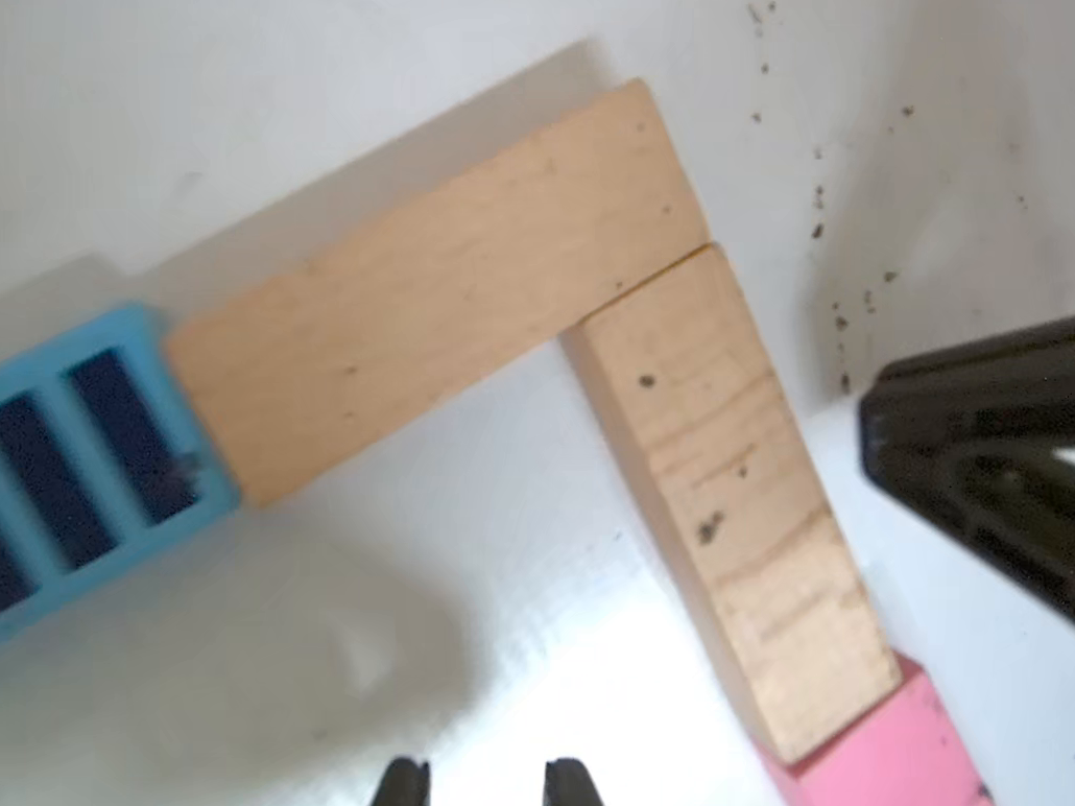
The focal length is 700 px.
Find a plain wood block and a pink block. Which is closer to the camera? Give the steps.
Plain wood block: at (462, 277), depth ≈ 9.3 cm
Pink block: at (893, 803), depth ≈ 11.6 cm
Compare the depths: 9.3 < 11.6
Closer to the camera: plain wood block
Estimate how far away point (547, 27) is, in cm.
10.1
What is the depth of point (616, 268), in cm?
9.9
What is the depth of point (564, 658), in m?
0.110
